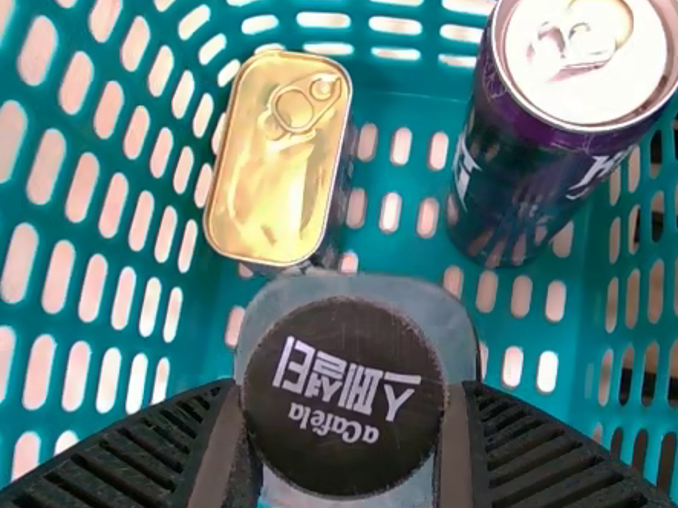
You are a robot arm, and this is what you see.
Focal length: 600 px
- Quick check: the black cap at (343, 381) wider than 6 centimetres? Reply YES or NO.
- NO
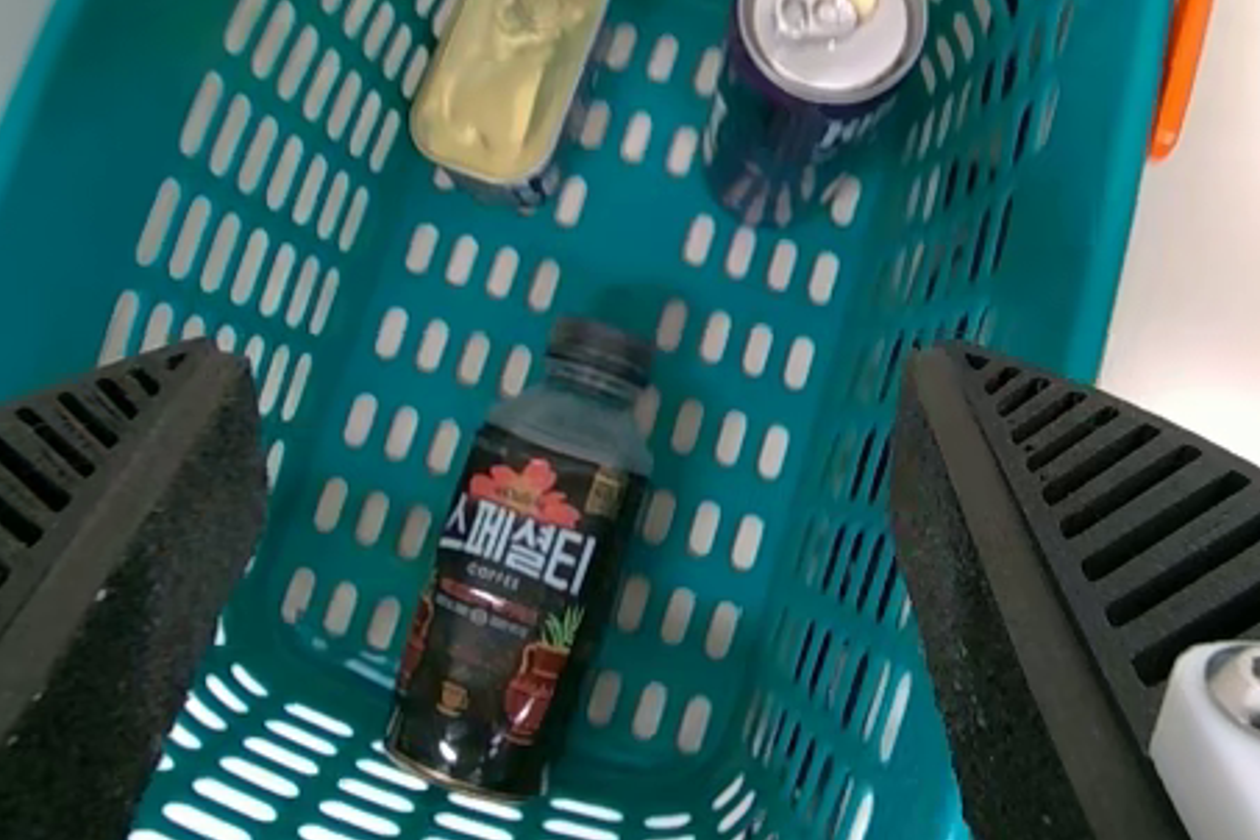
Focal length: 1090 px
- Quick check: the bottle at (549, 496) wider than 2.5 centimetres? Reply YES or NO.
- YES
